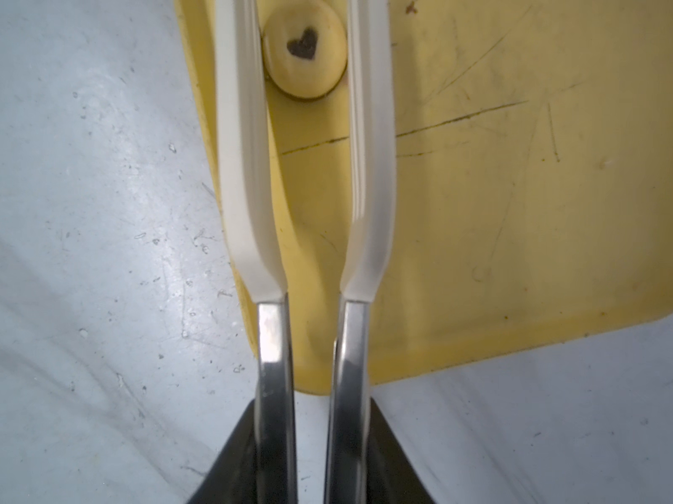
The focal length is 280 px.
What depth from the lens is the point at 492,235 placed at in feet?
0.452

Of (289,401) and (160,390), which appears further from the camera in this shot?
(160,390)

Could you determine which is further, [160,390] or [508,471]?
[508,471]

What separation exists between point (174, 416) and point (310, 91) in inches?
5.87

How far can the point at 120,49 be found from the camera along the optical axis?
3.83 inches

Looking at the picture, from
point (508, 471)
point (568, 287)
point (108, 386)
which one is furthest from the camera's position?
point (508, 471)

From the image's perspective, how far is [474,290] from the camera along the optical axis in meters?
0.142

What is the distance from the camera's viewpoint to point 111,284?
4.43 inches

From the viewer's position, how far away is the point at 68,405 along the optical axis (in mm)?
119

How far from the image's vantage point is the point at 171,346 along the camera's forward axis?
0.123m

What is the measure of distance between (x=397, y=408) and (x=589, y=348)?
10.9 cm

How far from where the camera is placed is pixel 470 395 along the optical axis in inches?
6.23

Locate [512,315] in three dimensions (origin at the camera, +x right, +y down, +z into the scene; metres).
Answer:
(0.087, 0.030, 0.149)

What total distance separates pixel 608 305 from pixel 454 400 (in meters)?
0.089

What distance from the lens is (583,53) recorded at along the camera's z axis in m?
0.128

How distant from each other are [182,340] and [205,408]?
0.035 m

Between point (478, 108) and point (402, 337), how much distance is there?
10.0 cm

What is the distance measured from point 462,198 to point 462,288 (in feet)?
0.132

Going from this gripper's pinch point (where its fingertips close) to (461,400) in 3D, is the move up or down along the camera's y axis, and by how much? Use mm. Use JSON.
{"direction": "down", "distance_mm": 24}

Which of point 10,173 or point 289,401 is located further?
point 10,173

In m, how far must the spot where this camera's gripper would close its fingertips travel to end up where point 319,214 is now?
0.071

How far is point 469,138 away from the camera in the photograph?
0.126m

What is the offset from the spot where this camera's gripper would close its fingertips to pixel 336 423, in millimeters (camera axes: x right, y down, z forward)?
(8, -14, -30)

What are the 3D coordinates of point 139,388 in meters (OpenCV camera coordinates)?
(-0.092, 0.059, 0.124)

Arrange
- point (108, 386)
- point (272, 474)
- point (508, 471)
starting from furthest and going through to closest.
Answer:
point (508, 471), point (108, 386), point (272, 474)

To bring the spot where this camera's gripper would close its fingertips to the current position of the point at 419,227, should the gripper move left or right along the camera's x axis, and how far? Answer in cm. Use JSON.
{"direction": "right", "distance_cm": 4.5}

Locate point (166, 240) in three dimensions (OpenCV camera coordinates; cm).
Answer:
(-7.2, -0.4, 11.4)
